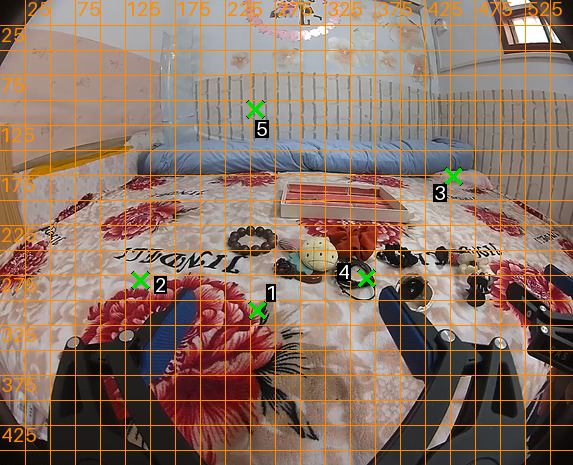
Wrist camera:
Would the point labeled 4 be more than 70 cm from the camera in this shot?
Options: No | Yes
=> No
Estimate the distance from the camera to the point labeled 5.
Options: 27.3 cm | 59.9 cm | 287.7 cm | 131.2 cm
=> 131.2 cm
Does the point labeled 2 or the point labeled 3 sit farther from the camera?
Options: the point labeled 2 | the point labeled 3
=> the point labeled 3
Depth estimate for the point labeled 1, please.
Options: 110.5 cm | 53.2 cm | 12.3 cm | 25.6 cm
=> 25.6 cm
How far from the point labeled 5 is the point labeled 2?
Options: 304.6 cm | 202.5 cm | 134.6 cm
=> 134.6 cm
